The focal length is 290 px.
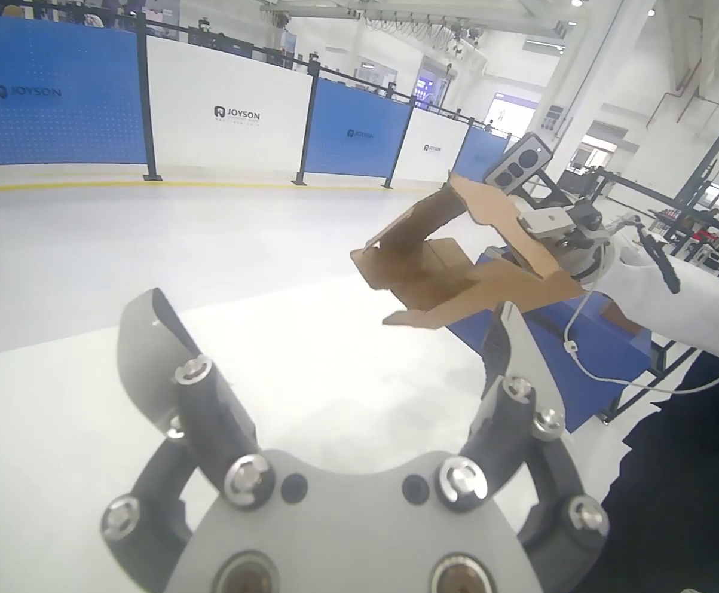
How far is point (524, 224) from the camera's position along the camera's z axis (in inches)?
7.97

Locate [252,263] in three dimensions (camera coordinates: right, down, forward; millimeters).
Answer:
(-727, -222, 1933)

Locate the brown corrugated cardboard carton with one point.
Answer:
(465, 264)

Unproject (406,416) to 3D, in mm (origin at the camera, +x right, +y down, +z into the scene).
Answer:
(76, 193, 461)

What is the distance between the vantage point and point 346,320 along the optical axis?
613 millimetres

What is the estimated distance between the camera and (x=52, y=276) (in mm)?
1388

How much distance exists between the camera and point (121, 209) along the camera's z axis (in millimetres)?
2043

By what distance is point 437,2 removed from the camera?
4.85 meters

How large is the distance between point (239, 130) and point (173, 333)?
326.3 centimetres

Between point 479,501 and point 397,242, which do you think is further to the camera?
point 397,242

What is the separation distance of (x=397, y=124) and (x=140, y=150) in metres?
2.83

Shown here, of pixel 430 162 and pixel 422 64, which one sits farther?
pixel 422 64

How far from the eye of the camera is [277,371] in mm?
466

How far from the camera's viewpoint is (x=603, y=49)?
3.82 metres

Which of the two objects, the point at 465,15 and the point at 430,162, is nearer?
the point at 430,162

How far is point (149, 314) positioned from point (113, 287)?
1.85m

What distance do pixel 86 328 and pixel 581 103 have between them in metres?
6.52

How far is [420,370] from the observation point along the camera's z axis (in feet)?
1.81
